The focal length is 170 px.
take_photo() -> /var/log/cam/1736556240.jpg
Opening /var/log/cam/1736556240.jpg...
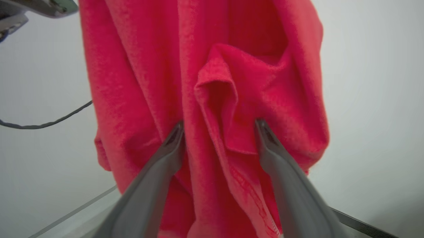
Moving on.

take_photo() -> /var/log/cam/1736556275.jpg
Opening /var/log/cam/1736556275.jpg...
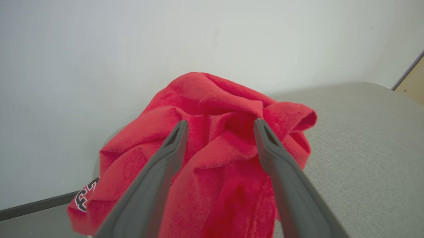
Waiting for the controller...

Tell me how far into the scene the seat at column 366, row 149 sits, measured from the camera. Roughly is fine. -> 11 inches
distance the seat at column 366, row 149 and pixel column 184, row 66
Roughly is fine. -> 15 inches
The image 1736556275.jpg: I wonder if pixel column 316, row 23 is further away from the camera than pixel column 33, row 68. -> yes
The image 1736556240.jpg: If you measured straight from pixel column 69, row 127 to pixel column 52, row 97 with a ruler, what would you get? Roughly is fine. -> 4 inches
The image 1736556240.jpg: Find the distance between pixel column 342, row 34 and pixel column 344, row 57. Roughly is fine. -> 2 inches
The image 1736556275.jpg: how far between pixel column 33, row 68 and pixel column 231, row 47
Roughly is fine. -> 14 inches
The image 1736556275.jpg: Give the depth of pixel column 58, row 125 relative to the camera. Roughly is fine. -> 14 inches
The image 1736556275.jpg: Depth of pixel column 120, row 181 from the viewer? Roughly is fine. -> 4 inches
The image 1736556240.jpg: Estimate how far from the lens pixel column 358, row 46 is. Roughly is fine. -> 15 inches
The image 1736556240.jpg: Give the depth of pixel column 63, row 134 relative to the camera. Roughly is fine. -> 21 inches
